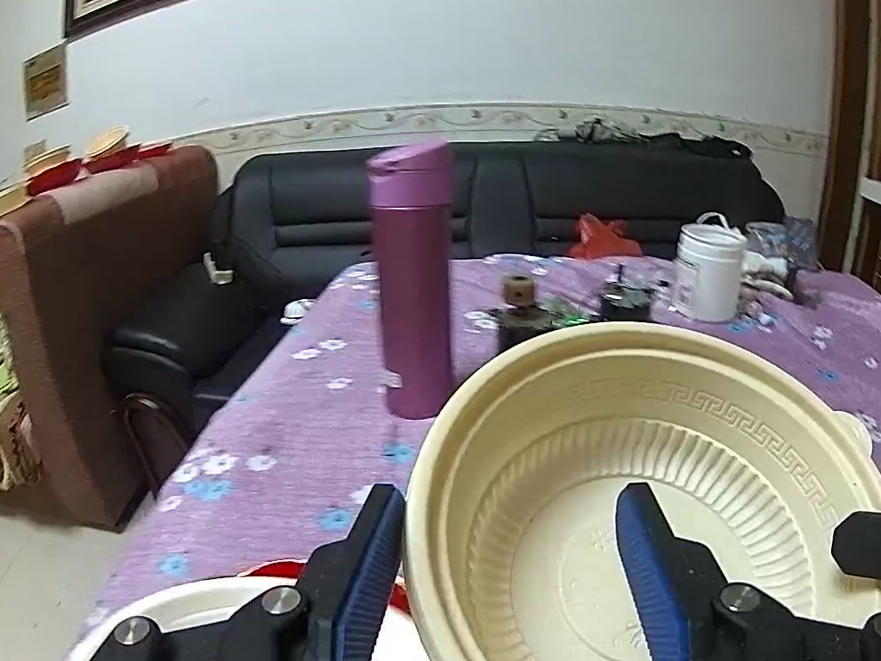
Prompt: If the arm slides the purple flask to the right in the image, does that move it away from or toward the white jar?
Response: Toward

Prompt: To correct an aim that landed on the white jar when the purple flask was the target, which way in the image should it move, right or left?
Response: Left

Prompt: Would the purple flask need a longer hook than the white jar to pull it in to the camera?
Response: No

